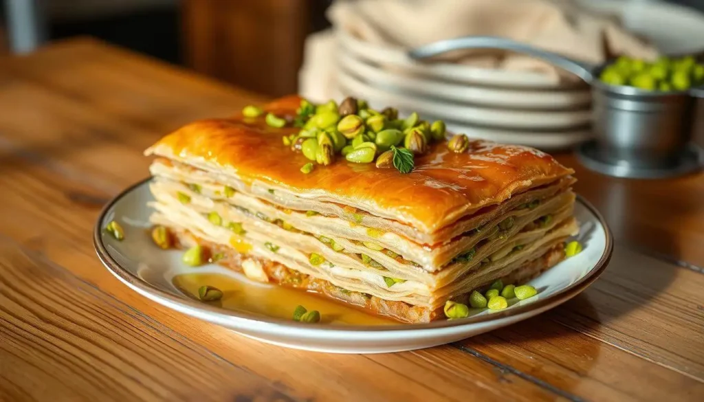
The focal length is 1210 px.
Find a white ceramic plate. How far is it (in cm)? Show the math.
Location: (329, 337)
Opposite edges: (100, 260), (579, 291)
Size in pixels = √((579 − 100)² + (291 − 260)²) = 480 px
Physical size ≈ 21.3 cm
Distance from the camera = focal length × physical size ÷ size in pixels = 1210 × 21.3 ÷ 480 = 53.7 cm
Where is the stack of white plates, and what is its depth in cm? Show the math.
Location: (465, 96)
Opposite edges: (336, 64), (588, 124)
Size in pixels = √((588 − 336)² + (124 − 64)²) = 259 px
Physical size ≈ 16.3 cm
Distance from the camera = focal length × physical size ÷ size in pixels = 1210 × 16.3 ÷ 259 = 76.2 cm
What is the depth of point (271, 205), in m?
0.60
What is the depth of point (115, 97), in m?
0.91
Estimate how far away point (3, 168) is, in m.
0.76
